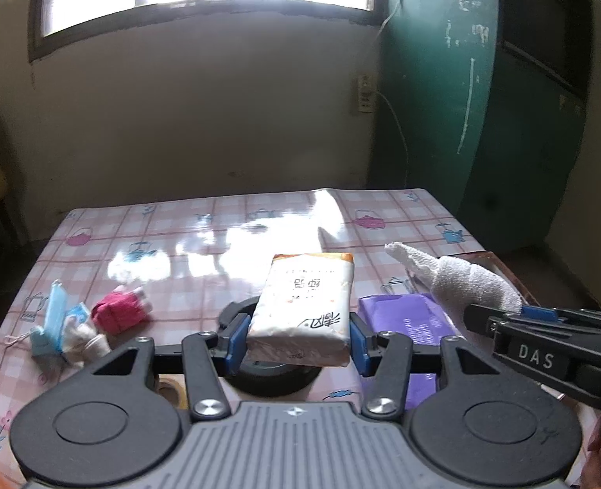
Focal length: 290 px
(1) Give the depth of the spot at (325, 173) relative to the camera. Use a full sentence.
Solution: Looking through the camera, the spot at (325, 173) is about 129.5 cm away.
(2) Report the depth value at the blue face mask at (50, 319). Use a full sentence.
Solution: In camera coordinates, the blue face mask at (50, 319) has a depth of 26.1 cm.
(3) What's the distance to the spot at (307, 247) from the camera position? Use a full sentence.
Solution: The spot at (307, 247) is at a depth of 49.0 cm.
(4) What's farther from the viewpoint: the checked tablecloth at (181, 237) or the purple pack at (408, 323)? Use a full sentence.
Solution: Between the checked tablecloth at (181, 237) and the purple pack at (408, 323), the greater distance from the camera belongs to the checked tablecloth.
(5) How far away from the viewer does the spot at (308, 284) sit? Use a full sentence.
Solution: Relative to the camera, the spot at (308, 284) sits at a depth of 15.8 cm.
